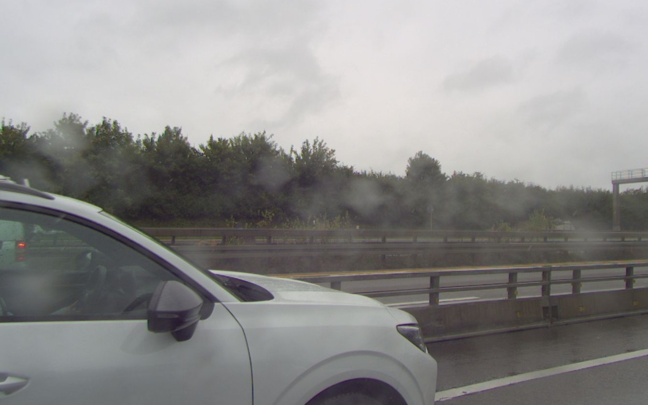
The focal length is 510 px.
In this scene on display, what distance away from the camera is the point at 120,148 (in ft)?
117

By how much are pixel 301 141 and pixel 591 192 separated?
41.7 meters

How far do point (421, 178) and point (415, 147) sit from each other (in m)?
3.68

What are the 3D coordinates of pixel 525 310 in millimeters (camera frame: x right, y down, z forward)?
(2818, 1456, 7256)

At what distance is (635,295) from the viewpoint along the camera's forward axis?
878 centimetres

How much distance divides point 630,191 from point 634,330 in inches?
2953

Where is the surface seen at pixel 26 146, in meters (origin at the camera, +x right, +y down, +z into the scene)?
(-19.83, -3.59, 33.03)

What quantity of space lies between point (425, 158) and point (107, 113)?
30.9 metres

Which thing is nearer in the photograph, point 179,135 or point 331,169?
point 179,135

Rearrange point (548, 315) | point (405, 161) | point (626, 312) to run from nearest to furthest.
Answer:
point (548, 315) → point (626, 312) → point (405, 161)

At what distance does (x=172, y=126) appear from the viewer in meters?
39.1

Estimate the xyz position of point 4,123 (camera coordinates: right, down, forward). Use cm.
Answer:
(-2064, -489, 3207)

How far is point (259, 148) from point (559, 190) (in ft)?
137

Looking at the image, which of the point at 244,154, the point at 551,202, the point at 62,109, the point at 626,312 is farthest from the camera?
the point at 551,202

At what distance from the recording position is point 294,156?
4408 centimetres

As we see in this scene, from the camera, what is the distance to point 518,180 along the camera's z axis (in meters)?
59.9

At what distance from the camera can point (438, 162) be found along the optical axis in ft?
175

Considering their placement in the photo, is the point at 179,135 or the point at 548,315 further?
the point at 179,135

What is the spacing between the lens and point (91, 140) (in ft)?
115

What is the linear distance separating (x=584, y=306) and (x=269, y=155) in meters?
34.6

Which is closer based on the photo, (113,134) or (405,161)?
(113,134)

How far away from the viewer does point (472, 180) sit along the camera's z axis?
182ft

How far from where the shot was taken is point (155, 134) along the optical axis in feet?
126
